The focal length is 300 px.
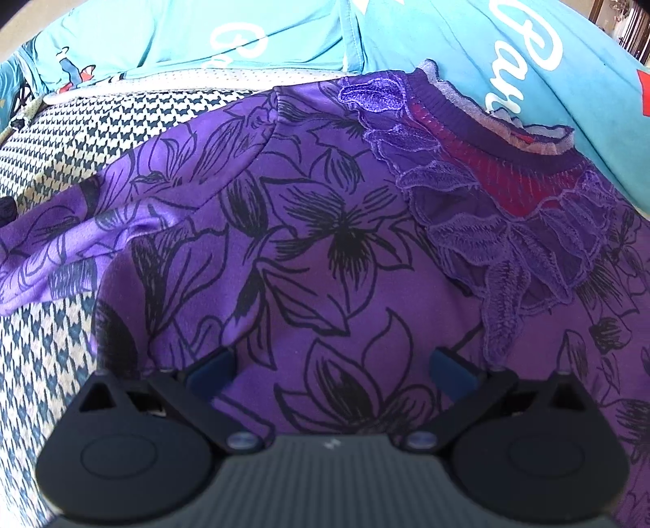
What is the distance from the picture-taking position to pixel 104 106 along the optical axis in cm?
26.4

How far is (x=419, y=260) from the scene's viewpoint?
17.0cm

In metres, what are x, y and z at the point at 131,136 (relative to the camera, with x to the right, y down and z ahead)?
(-0.204, -0.146, 0.232)

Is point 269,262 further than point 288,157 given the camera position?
No

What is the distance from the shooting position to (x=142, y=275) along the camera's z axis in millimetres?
141

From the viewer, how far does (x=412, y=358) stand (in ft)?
0.494

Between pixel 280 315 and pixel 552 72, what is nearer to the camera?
pixel 280 315

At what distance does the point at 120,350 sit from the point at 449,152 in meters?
0.256

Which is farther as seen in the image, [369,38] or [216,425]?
[369,38]

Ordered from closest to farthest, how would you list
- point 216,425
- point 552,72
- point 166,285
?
point 216,425 → point 166,285 → point 552,72

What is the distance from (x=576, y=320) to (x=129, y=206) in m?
0.290

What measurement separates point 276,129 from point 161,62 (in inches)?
10.26

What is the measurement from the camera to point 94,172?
0.214 metres

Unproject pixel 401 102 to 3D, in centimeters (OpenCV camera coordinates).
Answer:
(5.9, -15.2, 22.1)

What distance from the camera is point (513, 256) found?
172 mm

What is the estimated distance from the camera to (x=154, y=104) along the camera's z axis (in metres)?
0.260

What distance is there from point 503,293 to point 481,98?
0.659 ft

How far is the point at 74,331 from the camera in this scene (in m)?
0.153

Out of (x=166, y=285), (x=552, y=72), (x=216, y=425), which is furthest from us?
(x=552, y=72)

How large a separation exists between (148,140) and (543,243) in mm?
319

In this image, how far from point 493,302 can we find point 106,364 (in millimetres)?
214

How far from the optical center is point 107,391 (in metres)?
0.071

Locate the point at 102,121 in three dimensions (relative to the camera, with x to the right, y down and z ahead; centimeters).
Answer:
(-27.4, -18.9, 24.5)
